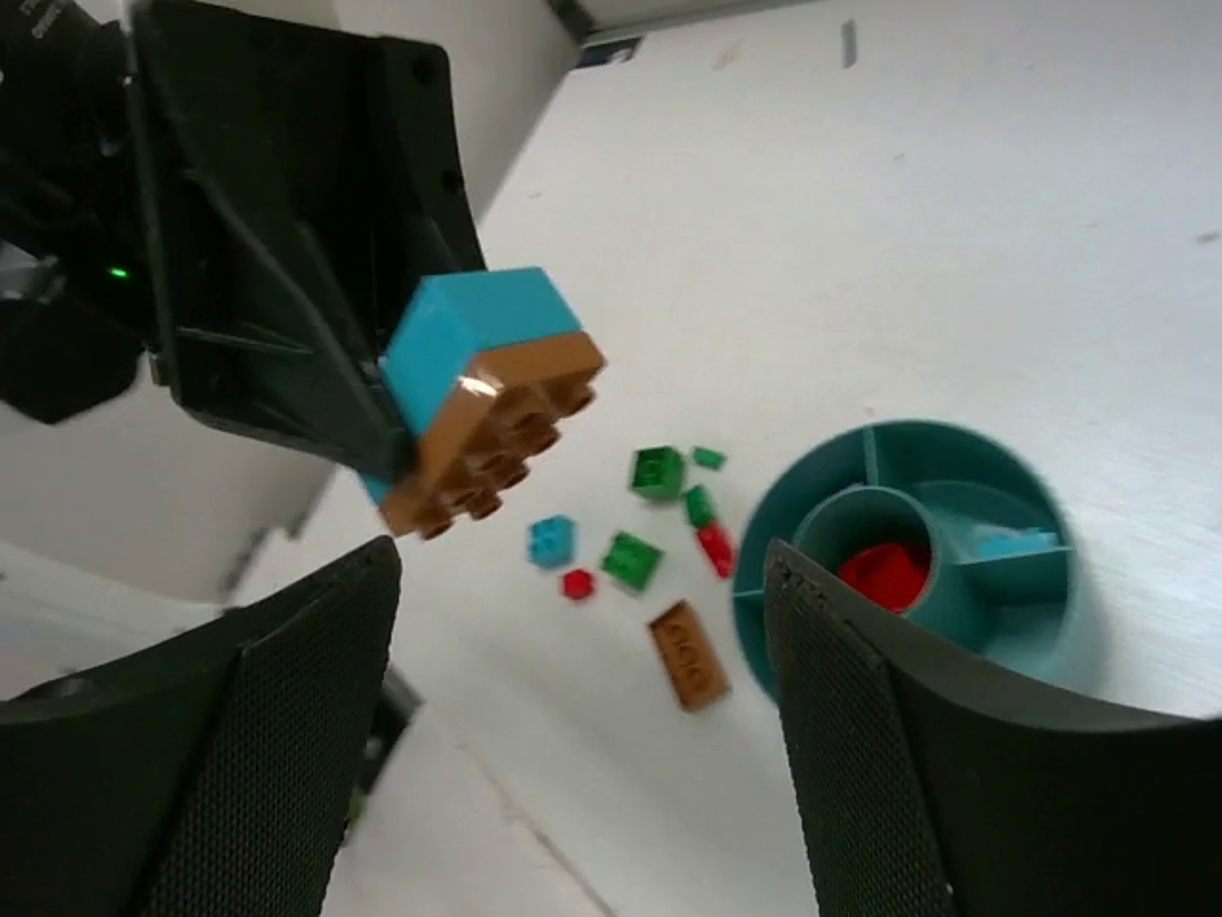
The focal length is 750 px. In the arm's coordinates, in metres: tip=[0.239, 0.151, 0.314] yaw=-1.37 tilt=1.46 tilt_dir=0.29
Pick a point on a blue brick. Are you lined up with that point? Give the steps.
Blue brick: pixel (461, 316)
Going straight down, the gripper lands at: (979, 767)
Error right in the picture ~ -0.006 m
Error up in the picture ~ 0.041 m
Picture right, in the arm's axes = (cos(yaw), sin(yaw)) = (cos(-1.37), sin(-1.37)) = (0.199, -0.980)
Picture up, in the arm's axes = (-sin(yaw), cos(yaw)) = (0.980, 0.199)
Move = error right * picture right + error up * picture up = -0.006 * (0.199, -0.980) + 0.041 * (0.980, 0.199) = (0.039, 0.014) m
New position = tip + move = (0.239, 0.151) + (0.039, 0.014) = (0.278, 0.165) m
Distance to move = sqrt(0.039**2 + 0.014**2) = 0.041 m
Lined up (within 0.02 m)? 0.041 >= 0.02, so no
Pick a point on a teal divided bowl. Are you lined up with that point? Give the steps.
Teal divided bowl: pixel (944, 488)
Going straight down, the gripper lands at: (979, 767)
Error right in the picture ~ 0.020 m, after correcting for the viewing angle (in raw pixels, the point is left of the landing spot)
Error up in the picture ~ 0.132 m
Picture right, in the arm's axes = (cos(yaw), sin(yaw)) = (cos(-1.37), sin(-1.37)) = (0.199, -0.980)
Picture up, in the arm's axes = (-sin(yaw), cos(yaw)) = (0.980, 0.199)
Move = error right * picture right + error up * picture up = 0.020 * (0.199, -0.980) + 0.132 * (0.980, 0.199) = (0.133, 0.007) m
New position = tip + move = (0.239, 0.151) + (0.133, 0.007) = (0.372, 0.158) m
Distance to move = sqrt(0.133**2 + 0.007**2) = 0.133 m
Lined up (within 0.02 m)? 0.133 >= 0.02, so no
